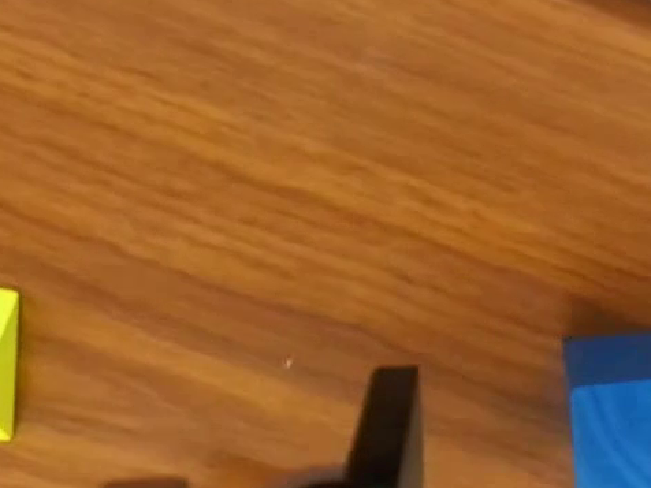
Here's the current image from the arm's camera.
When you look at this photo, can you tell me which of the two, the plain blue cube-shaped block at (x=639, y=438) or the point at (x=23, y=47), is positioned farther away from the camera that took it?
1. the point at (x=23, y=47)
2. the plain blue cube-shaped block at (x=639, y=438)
1. the point at (x=23, y=47)
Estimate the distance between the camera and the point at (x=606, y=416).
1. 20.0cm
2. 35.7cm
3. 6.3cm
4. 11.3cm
1. 20.0cm
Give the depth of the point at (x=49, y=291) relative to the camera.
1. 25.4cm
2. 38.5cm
1. 25.4cm
